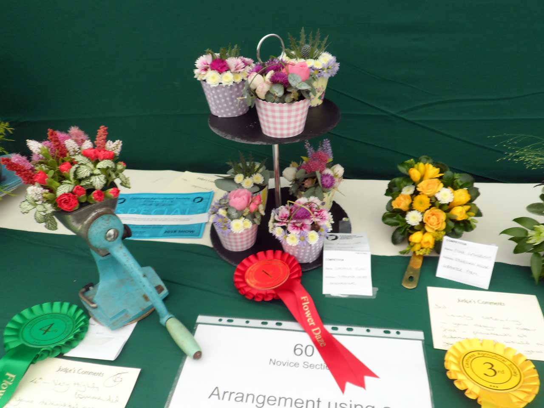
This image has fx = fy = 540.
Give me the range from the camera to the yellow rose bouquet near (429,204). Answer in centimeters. 75.5 centimeters
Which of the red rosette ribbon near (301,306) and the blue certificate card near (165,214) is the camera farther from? The blue certificate card
